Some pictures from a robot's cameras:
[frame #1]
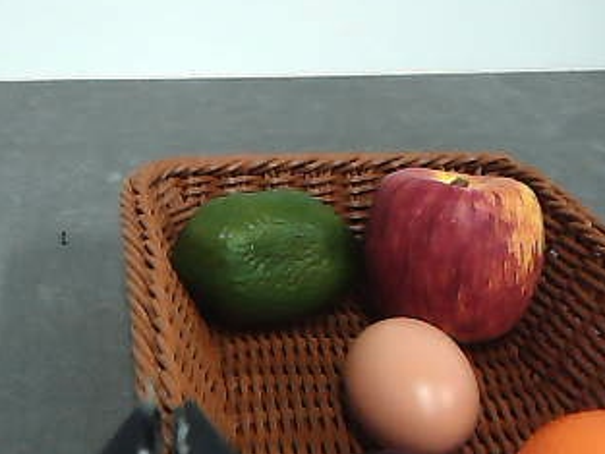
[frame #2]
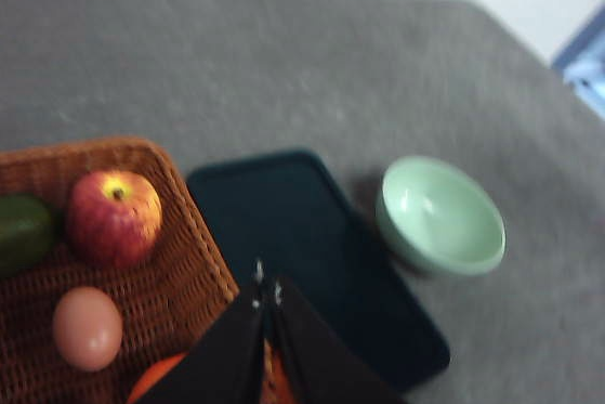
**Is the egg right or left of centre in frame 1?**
right

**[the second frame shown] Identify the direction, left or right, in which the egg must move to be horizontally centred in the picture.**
right

